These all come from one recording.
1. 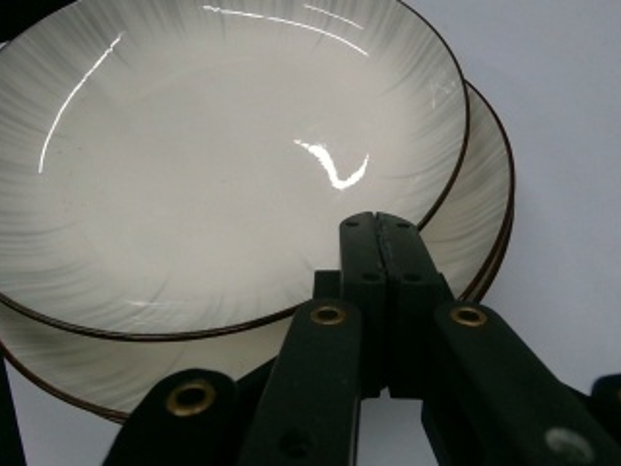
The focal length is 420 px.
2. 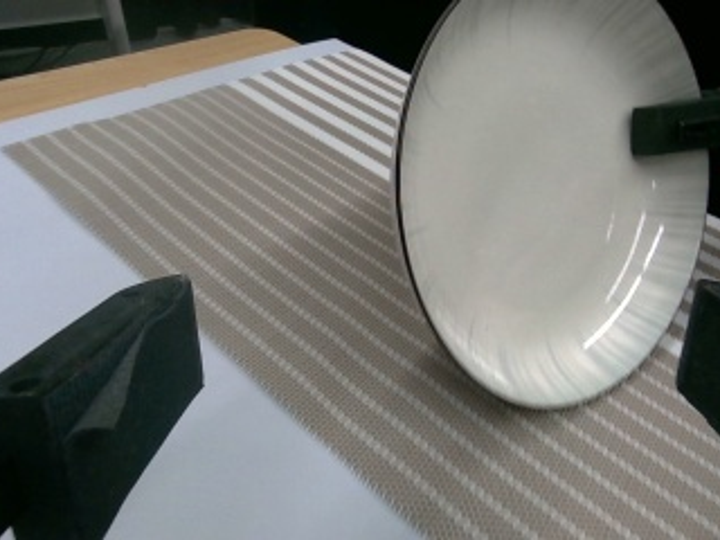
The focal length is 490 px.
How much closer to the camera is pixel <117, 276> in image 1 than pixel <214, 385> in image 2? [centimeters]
3.9 cm
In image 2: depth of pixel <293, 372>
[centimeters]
~20.4 cm
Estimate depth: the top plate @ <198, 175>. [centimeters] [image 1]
~19.1 cm
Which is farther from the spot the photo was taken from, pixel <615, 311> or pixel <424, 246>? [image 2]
pixel <615, 311>
